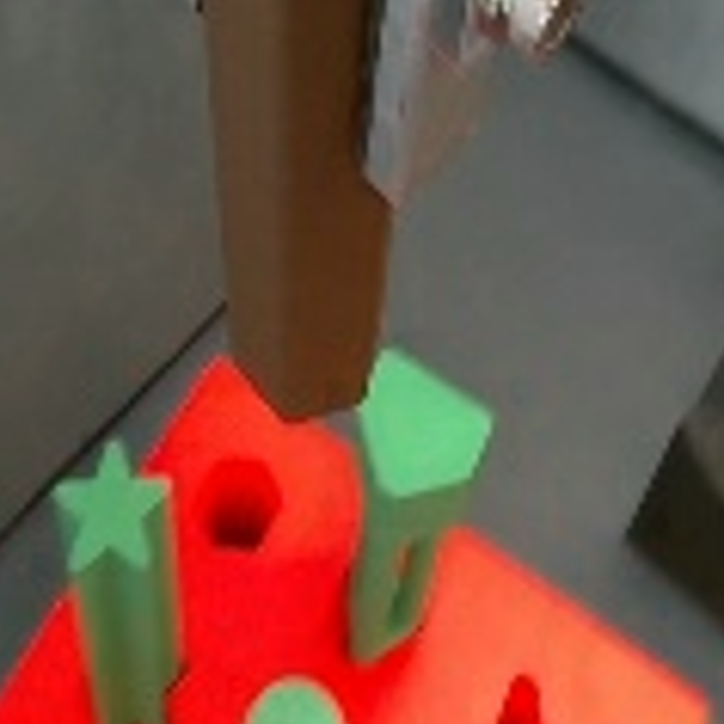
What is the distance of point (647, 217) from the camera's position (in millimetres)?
586

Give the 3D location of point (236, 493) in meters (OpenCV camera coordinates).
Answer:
(-0.057, 0.044, 0.431)

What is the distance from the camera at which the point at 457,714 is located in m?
0.38

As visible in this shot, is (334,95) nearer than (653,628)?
Yes

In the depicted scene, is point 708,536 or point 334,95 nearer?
point 334,95

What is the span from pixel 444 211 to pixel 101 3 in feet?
0.72

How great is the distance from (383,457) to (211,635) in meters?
0.12

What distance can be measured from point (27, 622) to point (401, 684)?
6.64 inches

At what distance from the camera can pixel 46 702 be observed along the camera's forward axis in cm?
36.0

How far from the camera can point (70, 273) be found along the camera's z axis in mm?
451

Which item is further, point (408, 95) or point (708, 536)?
point (708, 536)

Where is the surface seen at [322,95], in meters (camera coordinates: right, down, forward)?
(-0.006, -0.028, 0.135)

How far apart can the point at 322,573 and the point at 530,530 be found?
0.13m

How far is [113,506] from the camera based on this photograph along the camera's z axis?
0.942ft

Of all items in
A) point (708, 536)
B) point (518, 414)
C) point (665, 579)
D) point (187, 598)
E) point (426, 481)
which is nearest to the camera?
point (426, 481)

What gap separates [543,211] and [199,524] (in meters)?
0.27

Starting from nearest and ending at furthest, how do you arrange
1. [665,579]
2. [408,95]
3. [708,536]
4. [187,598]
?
[408,95] < [187,598] < [708,536] < [665,579]

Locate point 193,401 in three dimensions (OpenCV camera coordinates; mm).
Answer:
(-76, 13, 429)

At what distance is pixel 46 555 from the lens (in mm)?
439

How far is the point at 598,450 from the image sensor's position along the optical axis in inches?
19.87

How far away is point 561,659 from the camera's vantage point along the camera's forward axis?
39.5 centimetres

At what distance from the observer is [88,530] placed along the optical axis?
0.28 meters

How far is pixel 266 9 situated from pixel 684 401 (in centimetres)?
44.3
